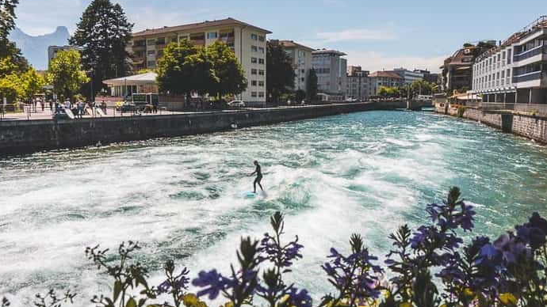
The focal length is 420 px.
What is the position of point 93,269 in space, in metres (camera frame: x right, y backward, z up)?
(-4.19, -9.84, -2.70)

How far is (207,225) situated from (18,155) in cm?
2033

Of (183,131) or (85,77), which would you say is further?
(85,77)

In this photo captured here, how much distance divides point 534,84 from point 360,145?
2458 cm

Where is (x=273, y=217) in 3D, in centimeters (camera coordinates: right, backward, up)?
(0, -242, -37)

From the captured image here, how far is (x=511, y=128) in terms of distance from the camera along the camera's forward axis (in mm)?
43651

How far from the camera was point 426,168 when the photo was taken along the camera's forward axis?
22835 millimetres

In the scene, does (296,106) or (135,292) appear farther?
(296,106)

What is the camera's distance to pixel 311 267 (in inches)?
393

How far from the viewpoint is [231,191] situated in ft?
57.5

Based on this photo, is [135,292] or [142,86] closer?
[135,292]

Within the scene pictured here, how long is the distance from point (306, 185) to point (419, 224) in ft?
20.8

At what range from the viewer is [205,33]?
7890 centimetres

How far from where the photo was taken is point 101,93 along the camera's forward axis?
74.5 metres

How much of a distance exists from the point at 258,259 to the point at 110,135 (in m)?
35.3

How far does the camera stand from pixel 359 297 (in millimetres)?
2810

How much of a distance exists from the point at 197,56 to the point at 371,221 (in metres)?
44.3

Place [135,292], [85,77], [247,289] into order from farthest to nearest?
[85,77] > [135,292] > [247,289]

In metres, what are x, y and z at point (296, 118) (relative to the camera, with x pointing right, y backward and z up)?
(3.81, -69.18, 5.76)

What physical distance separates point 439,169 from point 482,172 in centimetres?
204

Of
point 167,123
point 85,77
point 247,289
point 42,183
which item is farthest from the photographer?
point 85,77

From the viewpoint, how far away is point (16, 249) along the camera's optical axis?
1085cm

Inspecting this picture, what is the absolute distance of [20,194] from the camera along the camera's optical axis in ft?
54.8
